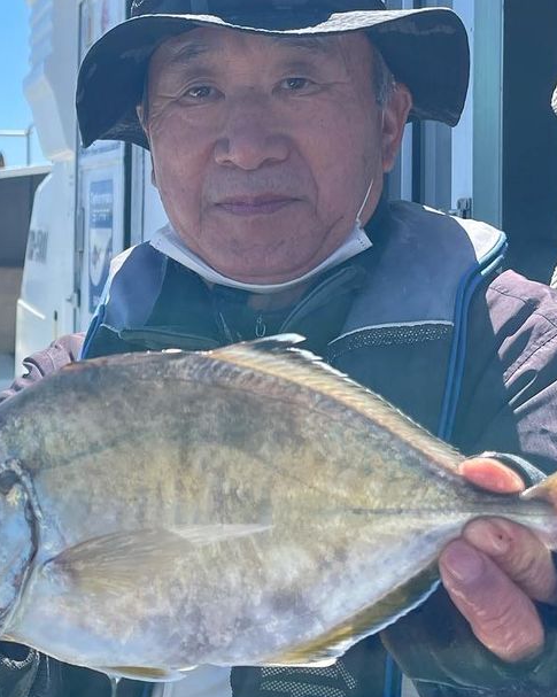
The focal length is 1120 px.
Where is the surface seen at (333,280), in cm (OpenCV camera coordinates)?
(8, -10, 159)

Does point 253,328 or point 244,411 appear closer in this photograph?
point 244,411

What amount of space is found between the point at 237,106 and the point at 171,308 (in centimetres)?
32

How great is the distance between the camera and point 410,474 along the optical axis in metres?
1.18

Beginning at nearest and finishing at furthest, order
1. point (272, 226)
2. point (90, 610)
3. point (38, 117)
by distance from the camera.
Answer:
point (90, 610)
point (272, 226)
point (38, 117)

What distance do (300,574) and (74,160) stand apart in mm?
5193

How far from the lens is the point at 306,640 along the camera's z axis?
1214 millimetres

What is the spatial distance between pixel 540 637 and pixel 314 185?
0.68 meters

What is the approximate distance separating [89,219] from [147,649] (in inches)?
182

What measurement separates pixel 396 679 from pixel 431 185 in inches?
74.1

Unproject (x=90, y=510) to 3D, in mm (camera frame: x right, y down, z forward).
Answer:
(-200, 169, 1199)

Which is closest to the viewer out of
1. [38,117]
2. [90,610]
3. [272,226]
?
[90,610]

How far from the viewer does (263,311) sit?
167 centimetres

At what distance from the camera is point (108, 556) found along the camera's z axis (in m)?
1.19

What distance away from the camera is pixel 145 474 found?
1197 millimetres

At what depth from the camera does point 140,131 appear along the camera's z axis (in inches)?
77.6

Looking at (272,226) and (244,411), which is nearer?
(244,411)

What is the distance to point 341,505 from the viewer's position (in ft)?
3.93

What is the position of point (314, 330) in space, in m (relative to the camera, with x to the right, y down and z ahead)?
(0.05, -0.03, 1.60)

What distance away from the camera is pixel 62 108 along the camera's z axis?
6.57 metres

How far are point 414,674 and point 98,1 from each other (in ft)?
17.6

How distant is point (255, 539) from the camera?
1202 mm

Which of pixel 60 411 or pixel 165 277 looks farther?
pixel 165 277
